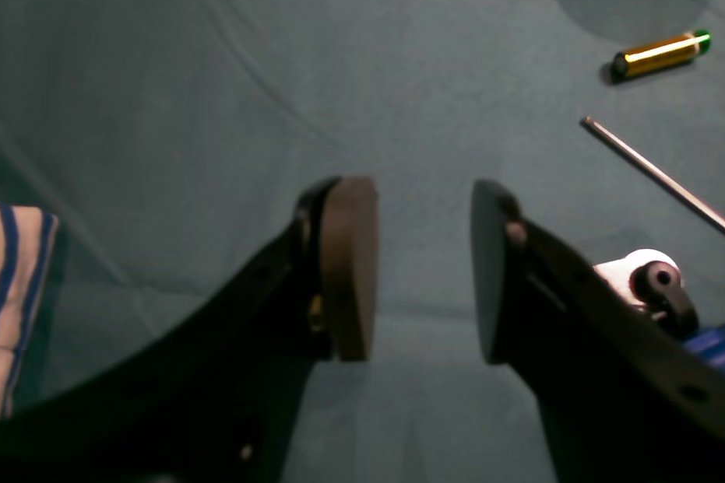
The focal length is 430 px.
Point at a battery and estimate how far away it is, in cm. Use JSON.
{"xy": [666, 54], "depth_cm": 23.0}
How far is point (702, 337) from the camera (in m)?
0.189
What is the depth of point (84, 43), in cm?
23.6
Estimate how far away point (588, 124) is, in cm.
23.3
